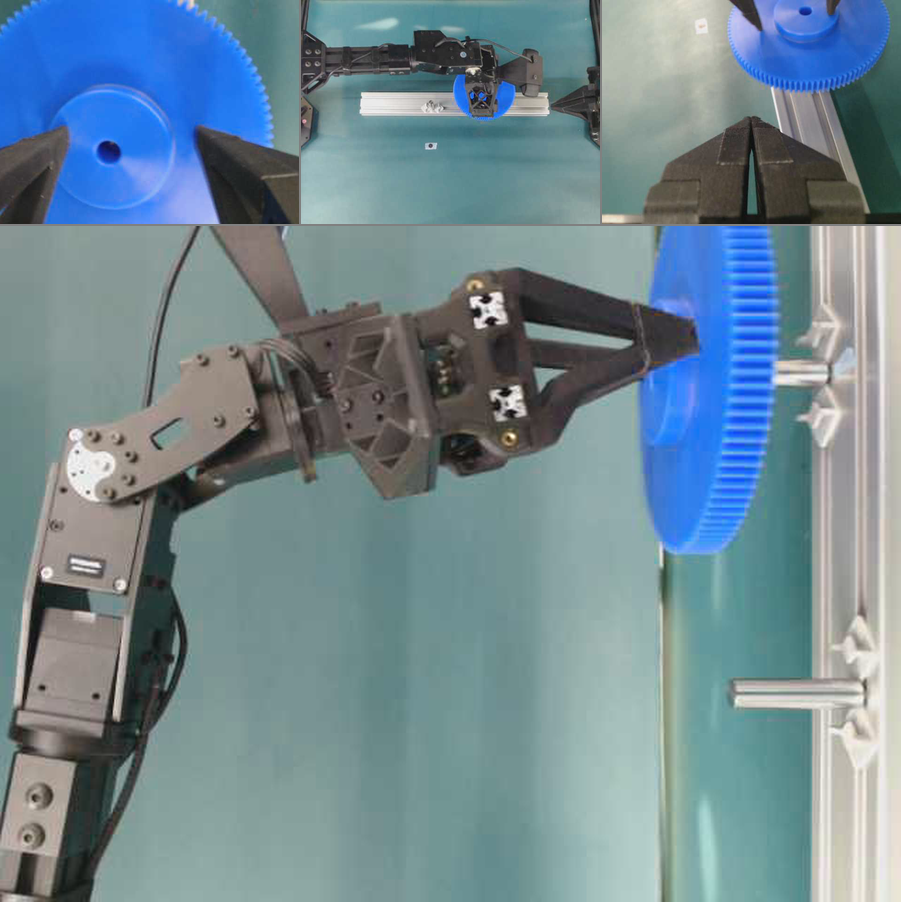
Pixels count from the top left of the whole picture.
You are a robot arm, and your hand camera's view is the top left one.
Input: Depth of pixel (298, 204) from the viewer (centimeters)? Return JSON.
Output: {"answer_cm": 8.8}
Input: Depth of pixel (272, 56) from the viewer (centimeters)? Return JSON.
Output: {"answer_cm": 25.8}
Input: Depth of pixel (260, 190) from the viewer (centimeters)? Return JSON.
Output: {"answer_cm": 9.6}
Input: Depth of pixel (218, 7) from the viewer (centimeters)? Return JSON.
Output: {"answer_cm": 25.0}
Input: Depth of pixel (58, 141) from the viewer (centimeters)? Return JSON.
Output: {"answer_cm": 14.9}
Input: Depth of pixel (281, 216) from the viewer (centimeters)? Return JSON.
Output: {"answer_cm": 8.6}
